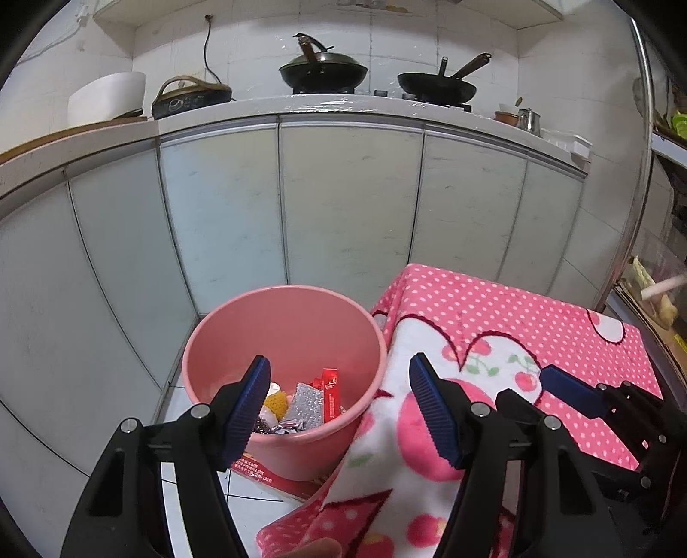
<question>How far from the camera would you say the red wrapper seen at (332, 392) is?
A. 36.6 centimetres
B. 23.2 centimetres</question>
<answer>A. 36.6 centimetres</answer>
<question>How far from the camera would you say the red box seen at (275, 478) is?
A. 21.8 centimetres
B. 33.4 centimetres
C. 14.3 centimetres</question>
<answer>B. 33.4 centimetres</answer>
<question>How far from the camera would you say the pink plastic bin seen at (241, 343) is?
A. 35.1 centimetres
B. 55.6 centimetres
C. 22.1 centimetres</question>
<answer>A. 35.1 centimetres</answer>
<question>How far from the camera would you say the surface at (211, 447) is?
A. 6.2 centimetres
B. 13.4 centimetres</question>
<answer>A. 6.2 centimetres</answer>
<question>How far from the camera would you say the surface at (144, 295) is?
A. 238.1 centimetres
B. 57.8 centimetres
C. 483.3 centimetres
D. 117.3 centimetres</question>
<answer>B. 57.8 centimetres</answer>
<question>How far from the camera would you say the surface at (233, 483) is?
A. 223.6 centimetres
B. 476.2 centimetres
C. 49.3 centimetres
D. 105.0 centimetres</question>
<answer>C. 49.3 centimetres</answer>
